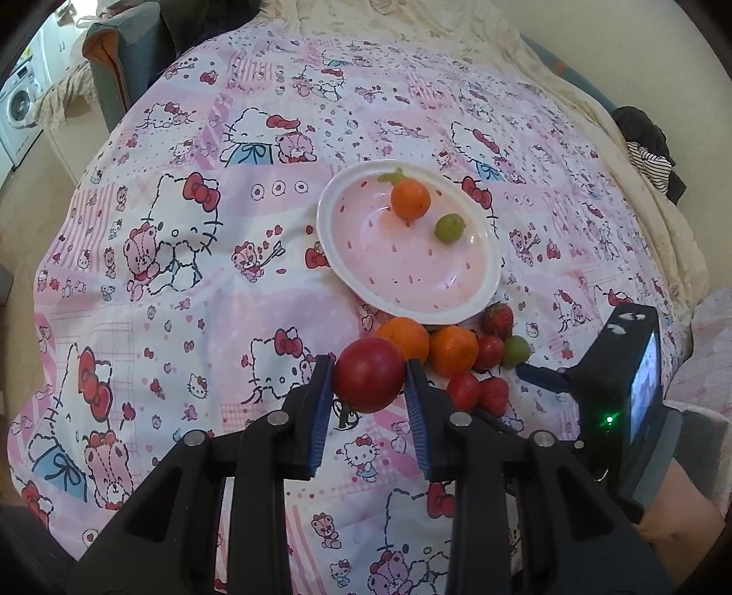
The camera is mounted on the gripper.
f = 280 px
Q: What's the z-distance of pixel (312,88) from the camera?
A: 35.6 centimetres.
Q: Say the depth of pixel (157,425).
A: 14.4 centimetres.
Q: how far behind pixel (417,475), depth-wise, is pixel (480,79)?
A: 41.4 centimetres.
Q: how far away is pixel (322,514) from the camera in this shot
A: 14.1 centimetres.
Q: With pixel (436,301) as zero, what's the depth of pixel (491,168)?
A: 9.9 centimetres.
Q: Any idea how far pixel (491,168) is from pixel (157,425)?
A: 49.4 centimetres.
